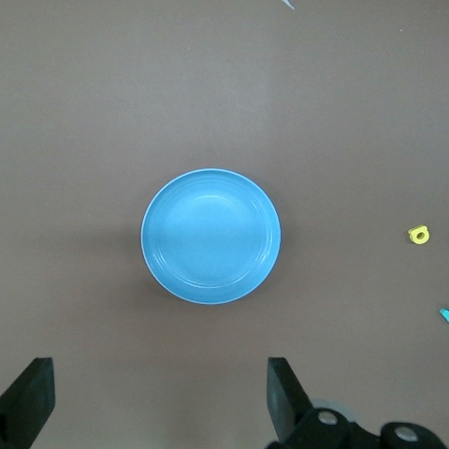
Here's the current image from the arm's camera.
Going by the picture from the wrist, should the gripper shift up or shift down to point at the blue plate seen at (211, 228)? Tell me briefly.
That's a move up.

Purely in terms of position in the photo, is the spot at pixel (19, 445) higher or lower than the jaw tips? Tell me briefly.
The spot at pixel (19, 445) is lower in the photo.

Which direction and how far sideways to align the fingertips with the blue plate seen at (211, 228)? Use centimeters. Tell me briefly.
Approximately 5.0 centimeters to the right.

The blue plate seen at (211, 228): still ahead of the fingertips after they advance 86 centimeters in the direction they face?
no

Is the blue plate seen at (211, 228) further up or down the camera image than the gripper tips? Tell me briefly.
In the camera image, the blue plate seen at (211, 228) appears further up.

